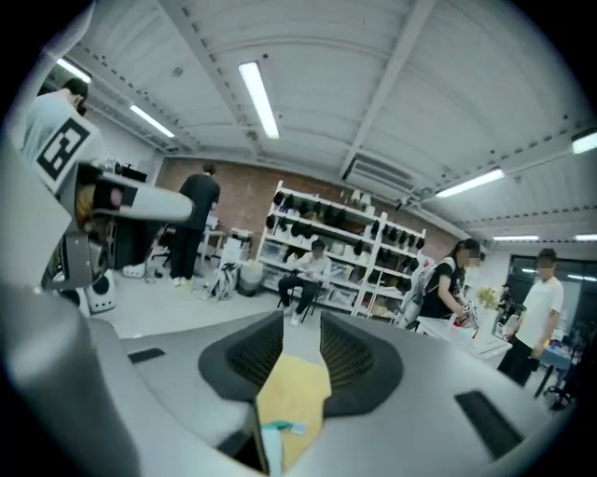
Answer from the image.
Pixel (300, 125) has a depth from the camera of 1.95 metres.
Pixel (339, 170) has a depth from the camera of 2.96 metres.
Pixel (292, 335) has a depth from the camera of 1.54 metres.
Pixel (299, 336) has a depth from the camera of 1.56 metres.
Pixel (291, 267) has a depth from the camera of 2.42 metres.
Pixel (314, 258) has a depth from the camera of 2.11 metres.
